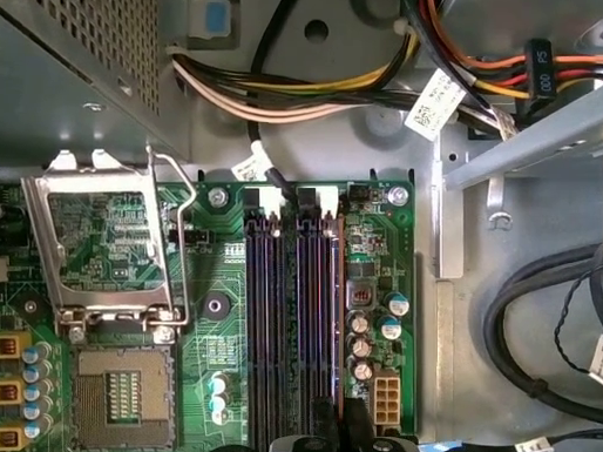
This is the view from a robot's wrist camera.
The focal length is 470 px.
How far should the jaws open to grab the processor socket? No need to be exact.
4 cm
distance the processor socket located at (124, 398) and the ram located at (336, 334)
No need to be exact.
9 cm
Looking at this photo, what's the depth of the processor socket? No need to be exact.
19 cm
